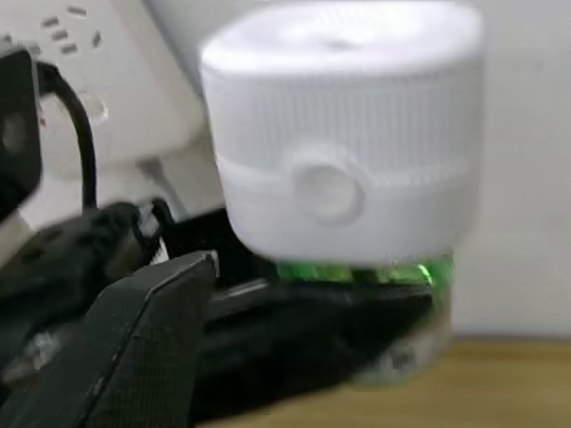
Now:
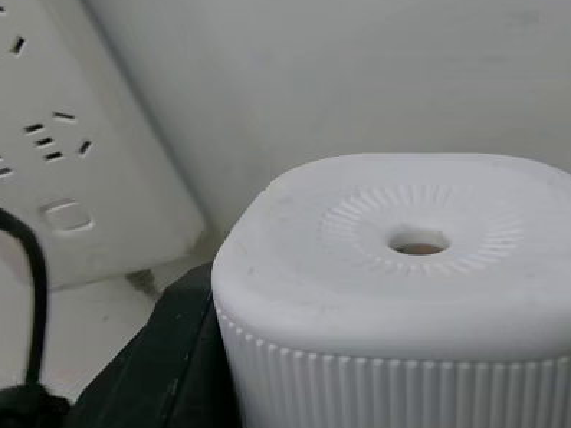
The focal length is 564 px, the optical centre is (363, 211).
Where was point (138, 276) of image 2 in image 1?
[148, 165]
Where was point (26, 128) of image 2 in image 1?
[44, 23]
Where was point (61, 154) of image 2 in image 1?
[76, 47]
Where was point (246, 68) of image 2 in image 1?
out of view
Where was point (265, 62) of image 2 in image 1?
out of view
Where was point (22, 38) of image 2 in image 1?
out of view
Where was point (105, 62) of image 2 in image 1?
out of view
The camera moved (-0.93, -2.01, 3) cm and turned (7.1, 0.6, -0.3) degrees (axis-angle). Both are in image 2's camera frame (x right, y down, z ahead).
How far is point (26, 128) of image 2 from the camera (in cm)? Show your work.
Same point in image 1: (44, 23)
Lens distortion: too large to triangulate
Estimated depth ≈ 21.6 cm
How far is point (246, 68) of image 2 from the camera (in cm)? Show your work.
Same point in image 1: out of view, so can't triangulate
Estimated depth ≈ 22.4 cm
